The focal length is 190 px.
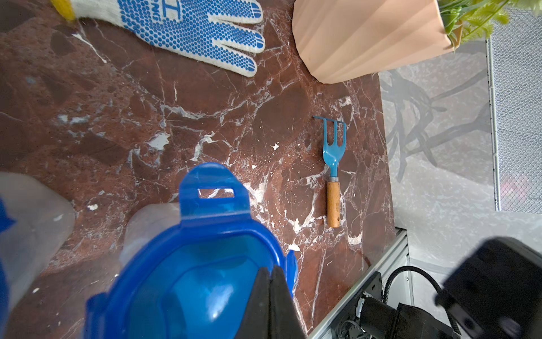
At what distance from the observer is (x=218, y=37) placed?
23.5 cm

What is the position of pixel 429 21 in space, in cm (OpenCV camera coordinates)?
(16.7, -14.4, 19.8)

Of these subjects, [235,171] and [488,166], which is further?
[488,166]

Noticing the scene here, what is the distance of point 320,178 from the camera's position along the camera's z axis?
1.180 ft

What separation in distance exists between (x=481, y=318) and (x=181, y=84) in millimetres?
303

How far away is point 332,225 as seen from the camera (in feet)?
1.160

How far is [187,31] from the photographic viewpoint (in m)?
0.215

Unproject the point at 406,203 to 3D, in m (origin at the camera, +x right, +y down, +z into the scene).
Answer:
(0.432, 0.102, 0.599)

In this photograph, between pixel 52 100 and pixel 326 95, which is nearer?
pixel 52 100

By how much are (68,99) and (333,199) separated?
362 mm

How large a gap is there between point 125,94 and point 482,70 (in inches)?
27.07

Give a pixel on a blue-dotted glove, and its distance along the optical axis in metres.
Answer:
(190, 29), 0.218 metres

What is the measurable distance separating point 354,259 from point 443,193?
0.333 meters

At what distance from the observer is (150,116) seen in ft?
0.641

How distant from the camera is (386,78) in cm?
57.8

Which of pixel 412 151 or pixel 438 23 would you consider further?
pixel 412 151

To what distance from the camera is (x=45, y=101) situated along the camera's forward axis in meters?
0.152

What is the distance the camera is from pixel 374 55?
0.257m
